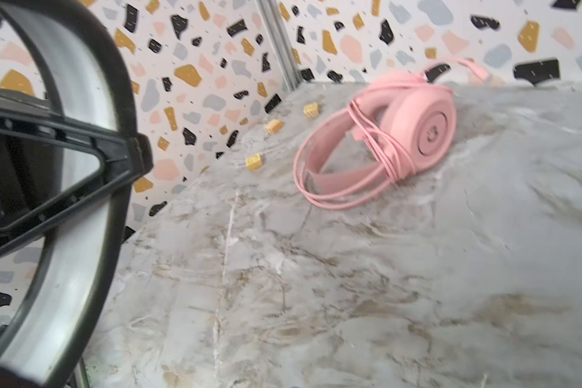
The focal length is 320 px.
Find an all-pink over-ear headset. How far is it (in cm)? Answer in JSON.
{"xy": [410, 139], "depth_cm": 39.2}
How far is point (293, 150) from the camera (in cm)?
62.9
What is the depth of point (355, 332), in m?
0.334
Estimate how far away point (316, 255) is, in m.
0.426
